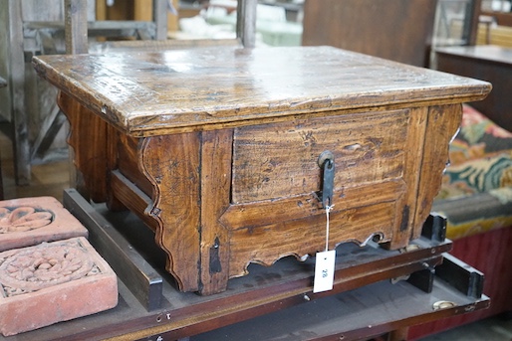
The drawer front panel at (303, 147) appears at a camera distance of 4.9 ft.
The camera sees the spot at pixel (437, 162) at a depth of 5.5 ft.
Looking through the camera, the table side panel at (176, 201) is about 4.6 ft away.
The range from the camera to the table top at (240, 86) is 5.0 ft.
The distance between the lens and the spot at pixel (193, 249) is 4.8 ft.
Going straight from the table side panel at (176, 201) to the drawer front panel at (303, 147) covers 0.7 ft.
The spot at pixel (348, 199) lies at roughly 5.2 ft from the camera.
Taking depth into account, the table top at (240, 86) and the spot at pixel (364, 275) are 1.2 ft apart.
